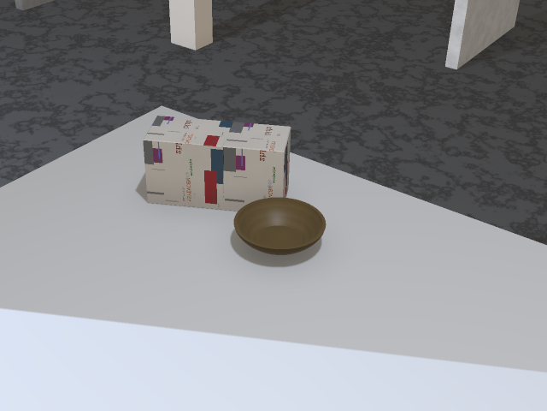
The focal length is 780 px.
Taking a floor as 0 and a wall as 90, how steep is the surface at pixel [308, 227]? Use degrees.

about 39 degrees

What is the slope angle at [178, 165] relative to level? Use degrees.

about 90 degrees

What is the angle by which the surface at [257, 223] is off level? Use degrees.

about 37 degrees

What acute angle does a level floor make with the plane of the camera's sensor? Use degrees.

about 57 degrees

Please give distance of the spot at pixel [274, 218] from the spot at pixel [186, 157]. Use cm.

about 10.6 cm

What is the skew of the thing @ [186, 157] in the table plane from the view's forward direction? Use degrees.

about 83 degrees

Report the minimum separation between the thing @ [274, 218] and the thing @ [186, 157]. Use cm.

about 0.4 cm

